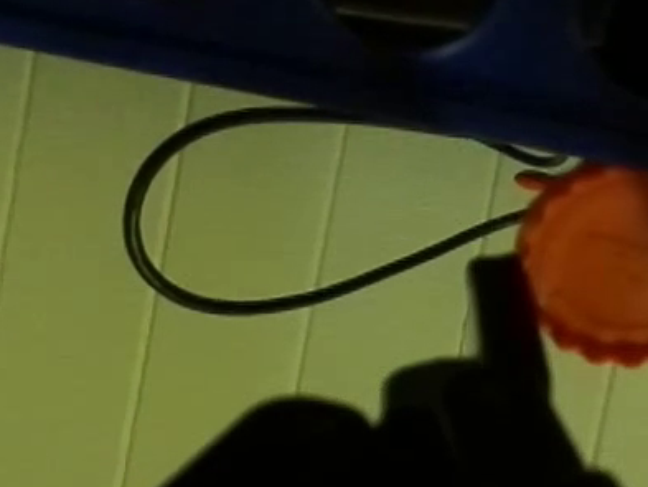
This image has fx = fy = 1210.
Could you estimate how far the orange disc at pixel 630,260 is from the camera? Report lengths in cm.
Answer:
It's about 15.2 centimeters away.
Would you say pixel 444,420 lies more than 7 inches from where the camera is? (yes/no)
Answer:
No.
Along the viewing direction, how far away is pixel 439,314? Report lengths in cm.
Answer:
It's 64.6 centimeters away.
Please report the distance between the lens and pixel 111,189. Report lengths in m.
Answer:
The depth is 0.653 meters.
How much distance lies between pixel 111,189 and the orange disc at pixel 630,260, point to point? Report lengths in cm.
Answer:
That's roughly 52.4 centimeters.
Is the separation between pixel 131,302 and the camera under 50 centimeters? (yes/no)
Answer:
No.
